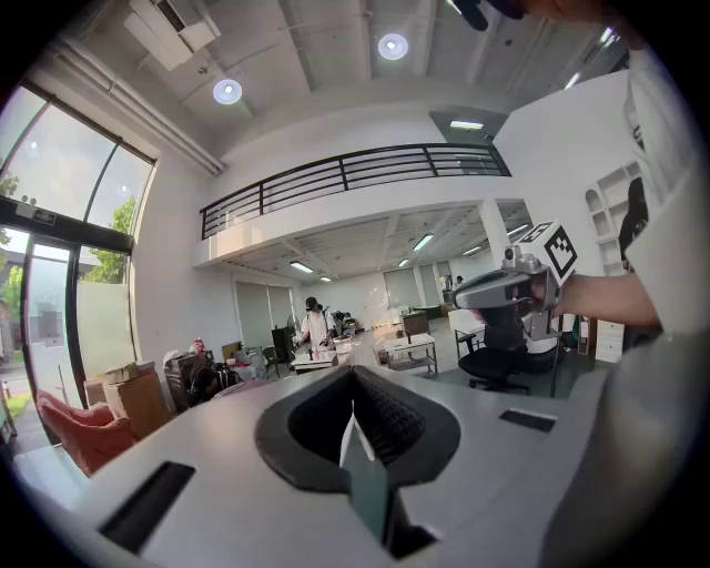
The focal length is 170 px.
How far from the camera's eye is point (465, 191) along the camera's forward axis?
2.07 meters

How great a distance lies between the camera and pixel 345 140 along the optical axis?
2528mm

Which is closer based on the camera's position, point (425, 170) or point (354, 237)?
point (425, 170)

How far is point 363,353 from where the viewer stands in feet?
4.80

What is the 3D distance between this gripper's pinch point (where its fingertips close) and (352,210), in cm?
237.2

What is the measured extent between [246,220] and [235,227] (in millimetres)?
261

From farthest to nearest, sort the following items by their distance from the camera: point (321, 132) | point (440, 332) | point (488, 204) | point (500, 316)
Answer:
point (440, 332), point (321, 132), point (488, 204), point (500, 316)

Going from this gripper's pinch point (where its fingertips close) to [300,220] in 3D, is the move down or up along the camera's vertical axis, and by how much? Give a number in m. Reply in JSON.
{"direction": "up", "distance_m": 0.990}

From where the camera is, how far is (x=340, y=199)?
2.24 m

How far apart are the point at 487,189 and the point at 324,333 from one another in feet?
11.56

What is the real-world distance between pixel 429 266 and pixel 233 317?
5.69 m

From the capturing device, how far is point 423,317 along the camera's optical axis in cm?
445.9

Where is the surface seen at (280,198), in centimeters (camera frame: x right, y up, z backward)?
(-120.9, 149.6, -259.2)

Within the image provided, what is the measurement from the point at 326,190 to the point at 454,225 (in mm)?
2974

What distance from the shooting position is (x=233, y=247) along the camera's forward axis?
2416 millimetres

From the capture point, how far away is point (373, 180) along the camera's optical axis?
2.42 metres

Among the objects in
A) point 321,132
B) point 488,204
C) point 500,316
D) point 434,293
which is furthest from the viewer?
point 434,293

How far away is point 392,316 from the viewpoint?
5.12 meters

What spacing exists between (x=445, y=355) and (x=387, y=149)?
3.88 meters

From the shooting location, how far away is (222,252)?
95.95 inches

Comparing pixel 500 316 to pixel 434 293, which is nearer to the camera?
pixel 500 316

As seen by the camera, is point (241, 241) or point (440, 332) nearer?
point (241, 241)

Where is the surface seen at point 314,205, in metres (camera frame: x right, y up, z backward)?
(-0.518, 1.147, -2.285)

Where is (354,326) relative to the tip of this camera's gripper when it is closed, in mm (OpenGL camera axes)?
(131, -1296, -5095)

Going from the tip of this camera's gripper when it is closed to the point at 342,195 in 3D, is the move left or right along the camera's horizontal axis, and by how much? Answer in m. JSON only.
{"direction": "left", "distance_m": 0.120}

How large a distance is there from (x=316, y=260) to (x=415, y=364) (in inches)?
132.76

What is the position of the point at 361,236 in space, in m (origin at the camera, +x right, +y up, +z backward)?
(0.232, 1.001, -3.444)
